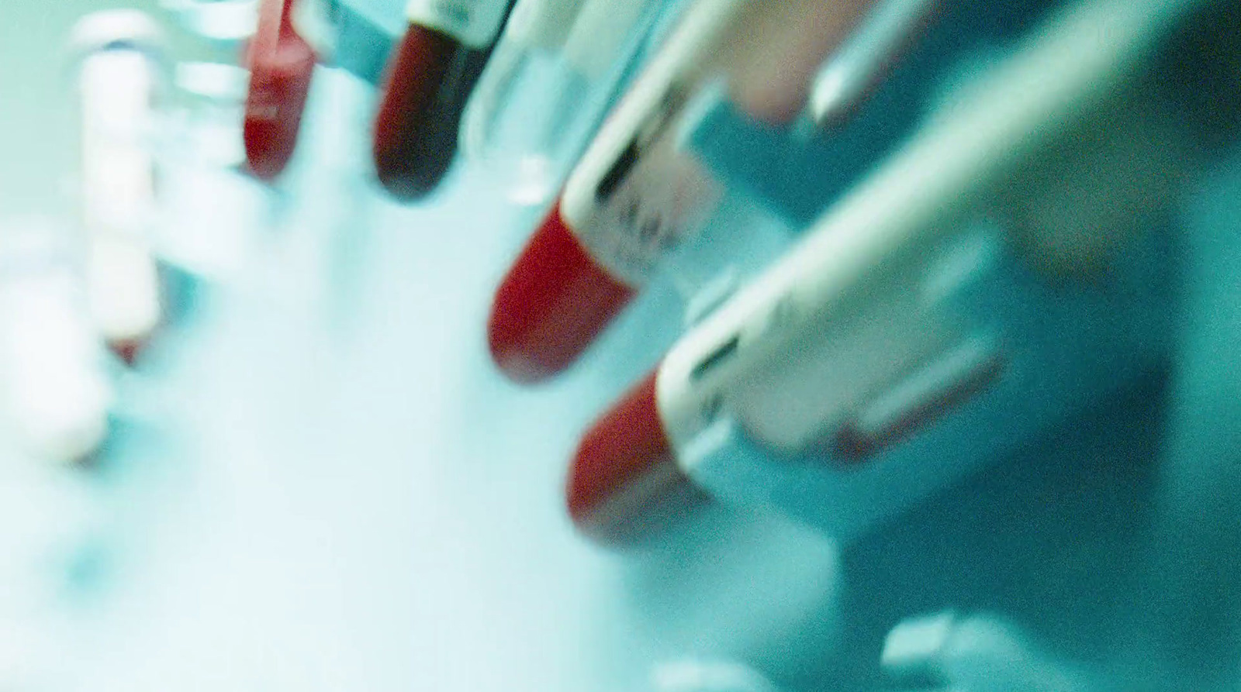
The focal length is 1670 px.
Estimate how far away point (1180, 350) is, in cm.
17.7
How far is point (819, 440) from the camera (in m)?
0.19
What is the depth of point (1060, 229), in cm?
16.8
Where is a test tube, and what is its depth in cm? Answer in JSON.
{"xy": [119, 171], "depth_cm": 35.6}
